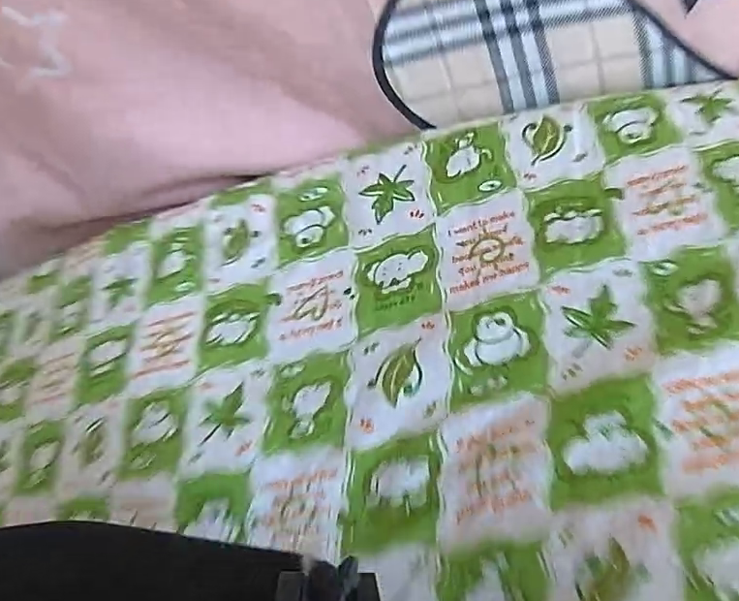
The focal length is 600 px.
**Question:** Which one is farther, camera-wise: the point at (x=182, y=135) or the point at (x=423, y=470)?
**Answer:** The point at (x=182, y=135).

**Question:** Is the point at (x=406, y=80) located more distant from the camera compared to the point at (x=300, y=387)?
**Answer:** Yep.

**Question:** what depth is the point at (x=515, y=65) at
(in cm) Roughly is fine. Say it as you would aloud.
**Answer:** Twenty-nine centimetres.

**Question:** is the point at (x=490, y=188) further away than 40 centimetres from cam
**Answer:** Nope.

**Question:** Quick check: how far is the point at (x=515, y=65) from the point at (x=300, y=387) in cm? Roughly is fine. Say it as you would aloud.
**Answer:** Twenty centimetres.

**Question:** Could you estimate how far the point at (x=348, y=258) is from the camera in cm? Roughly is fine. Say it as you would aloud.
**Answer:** Twenty-eight centimetres.

